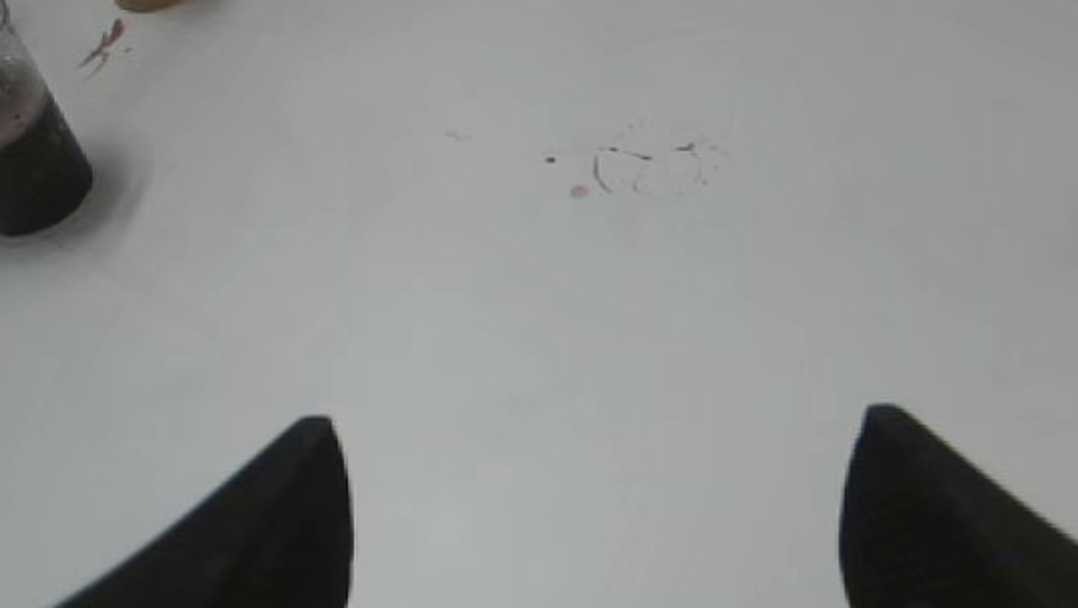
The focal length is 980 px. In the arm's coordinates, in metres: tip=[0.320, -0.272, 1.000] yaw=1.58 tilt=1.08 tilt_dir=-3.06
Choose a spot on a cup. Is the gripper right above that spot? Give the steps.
Cup: at (13, 113)
Where the gripper would land: below the image
Offset right in the image ≈ -0.257 m
Offset up in the image ≈ 0.257 m
Image right, in the arm's axes = (cos(yaw), sin(yaw)) = (cos(1.58), sin(1.58)) = (-0.009, 1.000)
Image up, in the arm's axes = (-sin(yaw), cos(yaw)) = (-1.000, -0.009)
Move = offset right · image right + offset up · image up = -0.257 · (-0.009, 1.000) + 0.257 · (-1.000, -0.009) = (-0.255, -0.259) m
Goal = tip + move = (0.320, -0.272) + (-0.255, -0.259) = (0.065, -0.531) m
Distance to move = √((-0.255)² + (-0.259)²) = 0.363 m
Lined up (within 0.02 m)? 0.363 ≥ 0.02, so no
